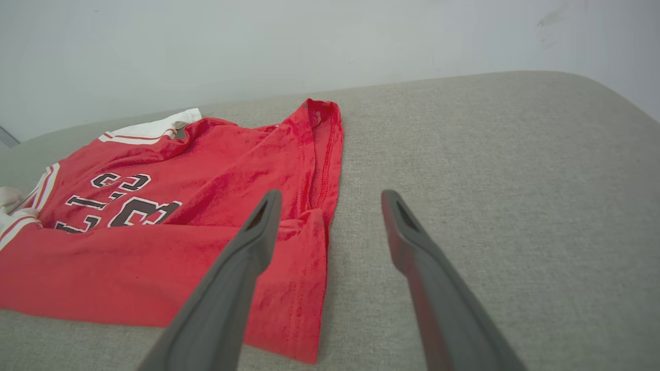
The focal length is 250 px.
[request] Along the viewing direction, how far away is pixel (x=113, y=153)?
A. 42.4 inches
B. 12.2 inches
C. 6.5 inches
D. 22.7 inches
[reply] B.
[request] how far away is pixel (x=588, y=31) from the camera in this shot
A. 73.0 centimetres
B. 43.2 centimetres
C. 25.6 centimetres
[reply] B.
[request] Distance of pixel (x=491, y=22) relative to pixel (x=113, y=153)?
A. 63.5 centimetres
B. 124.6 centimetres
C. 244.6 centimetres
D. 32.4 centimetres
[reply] A.
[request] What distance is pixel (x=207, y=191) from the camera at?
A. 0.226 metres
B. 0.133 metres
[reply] A.
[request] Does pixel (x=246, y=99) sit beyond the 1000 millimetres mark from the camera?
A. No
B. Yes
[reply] A.
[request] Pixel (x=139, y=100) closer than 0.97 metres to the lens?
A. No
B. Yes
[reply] B.
